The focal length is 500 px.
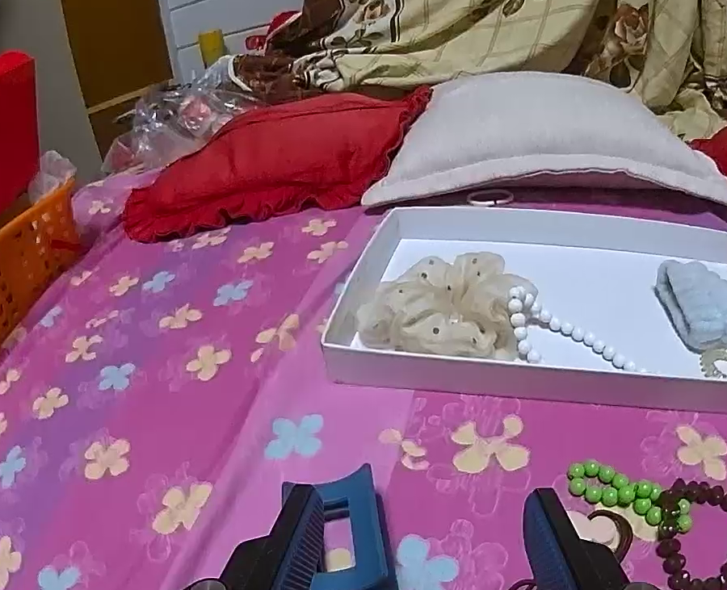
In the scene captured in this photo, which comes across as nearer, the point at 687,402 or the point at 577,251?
the point at 687,402

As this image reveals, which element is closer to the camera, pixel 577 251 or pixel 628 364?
pixel 628 364

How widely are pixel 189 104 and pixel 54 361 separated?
75.6cm

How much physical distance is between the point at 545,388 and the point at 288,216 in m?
0.386

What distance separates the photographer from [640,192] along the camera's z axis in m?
0.526

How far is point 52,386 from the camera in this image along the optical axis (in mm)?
383

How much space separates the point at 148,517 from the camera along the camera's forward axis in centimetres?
25.6

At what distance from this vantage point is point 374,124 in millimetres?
594

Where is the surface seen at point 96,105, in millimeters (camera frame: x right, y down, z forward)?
(-816, -607, 1289)

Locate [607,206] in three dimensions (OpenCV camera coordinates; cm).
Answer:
(26.7, -10.8, 50.4)

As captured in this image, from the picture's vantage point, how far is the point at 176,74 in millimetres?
1227

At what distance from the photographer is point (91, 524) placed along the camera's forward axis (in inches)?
10.08

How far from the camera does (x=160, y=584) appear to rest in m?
0.217

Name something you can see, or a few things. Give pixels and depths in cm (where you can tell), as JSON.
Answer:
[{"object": "white bead string", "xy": [565, 330]}, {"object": "pale blue scrunchie", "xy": [702, 302], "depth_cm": 29.4}, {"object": "grey pillow", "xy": [548, 136], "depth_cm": 49.4}, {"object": "cream scrunchie", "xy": [439, 306], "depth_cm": 32.8}, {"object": "white tray", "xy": [556, 387], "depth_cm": 27.6}]

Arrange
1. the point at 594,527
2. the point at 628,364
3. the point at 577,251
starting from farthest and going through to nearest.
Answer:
the point at 577,251, the point at 628,364, the point at 594,527

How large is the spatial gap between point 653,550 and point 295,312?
0.297 metres

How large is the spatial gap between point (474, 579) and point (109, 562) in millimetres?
206

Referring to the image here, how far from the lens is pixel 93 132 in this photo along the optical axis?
134.1 centimetres
